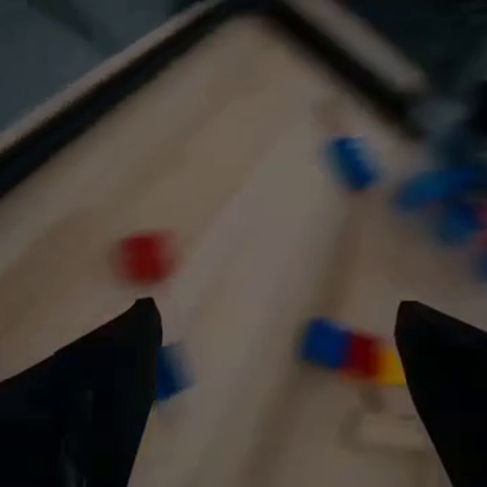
The small blue brick at pixel (172, 383) or the blue block at pixel (326, 338): which one is farther away from the camera?
Answer:
The blue block.
What's the distance between the small blue brick at pixel (172, 383) and the blue block at pixel (326, 338)?
Answer:
13.5 cm.
How wide should I open the fingers to get around the blue block at pixel (326, 338)?
Answer:
3.6 cm.
